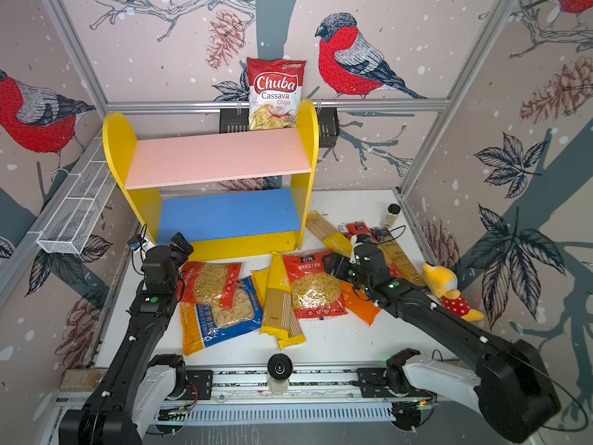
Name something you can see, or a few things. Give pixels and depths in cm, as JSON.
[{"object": "white wire mesh basket", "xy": [66, 229], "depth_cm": 71.2}, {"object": "brown sponge block", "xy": [82, 379], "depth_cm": 71.9}, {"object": "small spice bottle", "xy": [390, 217], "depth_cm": 104.9}]
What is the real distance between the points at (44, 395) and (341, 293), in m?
0.868
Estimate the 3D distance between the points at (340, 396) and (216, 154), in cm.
75.3
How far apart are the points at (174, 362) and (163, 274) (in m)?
0.228
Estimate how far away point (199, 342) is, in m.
0.791
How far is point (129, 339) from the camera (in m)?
0.503
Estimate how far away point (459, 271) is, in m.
0.930
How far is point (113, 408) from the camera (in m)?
0.402
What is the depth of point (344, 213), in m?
1.149
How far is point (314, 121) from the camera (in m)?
0.663
